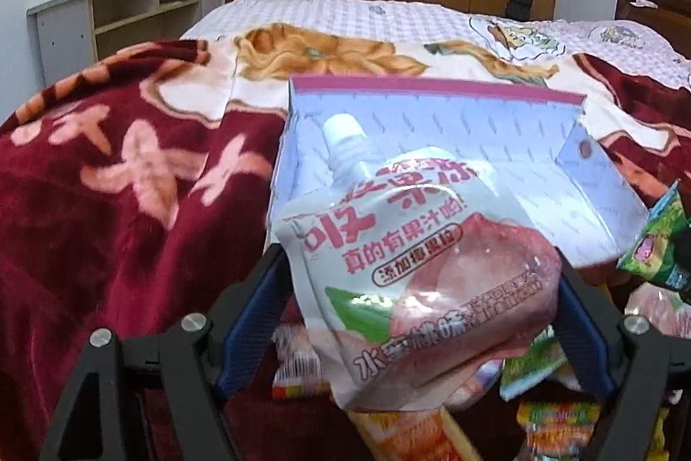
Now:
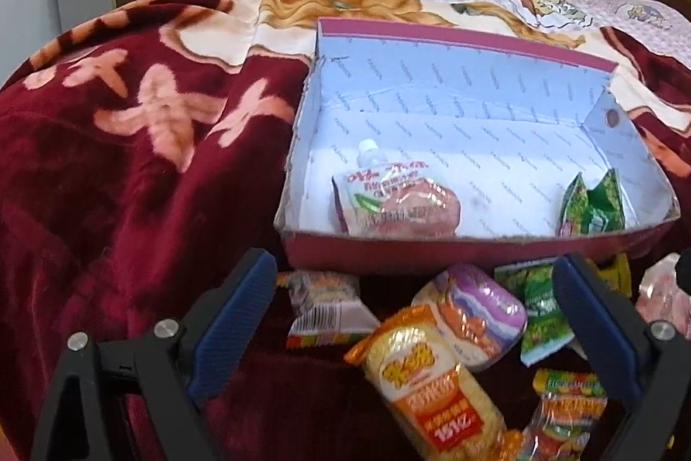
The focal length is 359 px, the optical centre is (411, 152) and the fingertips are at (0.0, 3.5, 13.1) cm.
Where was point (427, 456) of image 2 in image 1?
out of view
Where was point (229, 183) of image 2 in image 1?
[213, 240]
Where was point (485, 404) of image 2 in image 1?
[466, 446]
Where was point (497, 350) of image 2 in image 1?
[478, 388]
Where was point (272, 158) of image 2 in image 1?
[253, 216]
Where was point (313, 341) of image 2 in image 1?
[297, 391]
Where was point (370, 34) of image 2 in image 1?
[341, 88]
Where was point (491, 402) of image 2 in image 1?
[471, 444]
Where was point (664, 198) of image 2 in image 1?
[641, 222]
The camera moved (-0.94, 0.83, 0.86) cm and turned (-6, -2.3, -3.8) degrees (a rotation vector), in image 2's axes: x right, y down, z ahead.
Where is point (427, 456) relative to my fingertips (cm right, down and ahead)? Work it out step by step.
In image 1: out of view, so can't triangulate
Estimated depth ≈ 11.6 cm
Right of the camera ≈ 0.7 cm
Down from the camera ≈ 13.4 cm
From the fingertips = (right, down, depth) - fingertips = (0.7, 13.4, 11.6) - (0.0, 3.5, 13.1) = (0.7, 9.9, -1.5) cm
Would closing now pinch that exact spot? no
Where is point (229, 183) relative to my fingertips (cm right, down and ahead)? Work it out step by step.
In image 1: (213, 240)
Lens distortion: too large to triangulate
Estimated depth ≈ 21.8 cm
Right of the camera ≈ -12.2 cm
Down from the camera ≈ 2.1 cm
From the fingertips = (right, down, depth) - fingertips = (-12.2, 2.1, 21.8) - (0.0, 3.5, 13.1) = (-12.2, -1.4, 8.7) cm
Would closing now pinch that exact spot? no
